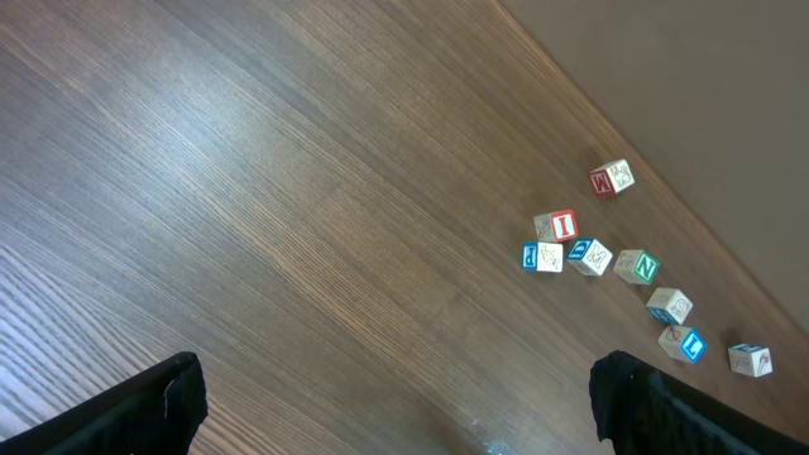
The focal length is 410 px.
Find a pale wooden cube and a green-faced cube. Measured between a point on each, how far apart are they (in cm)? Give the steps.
Pale wooden cube: pixel (751, 360), depth ≈ 49.7 cm
Green-faced cube: pixel (636, 267), depth ≈ 46.1 cm
Gap across the image ≈ 20.1 cm
Depth gap = 49.7 - 46.1 = 3.6 cm
Distance = √(gap across the image² + depth gap²) = √(20.1² + 3.6²) = 20.4 cm
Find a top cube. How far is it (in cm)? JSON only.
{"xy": [611, 177], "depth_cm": 45.9}
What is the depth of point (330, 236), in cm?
40.2
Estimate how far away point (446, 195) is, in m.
0.438
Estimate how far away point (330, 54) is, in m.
0.416
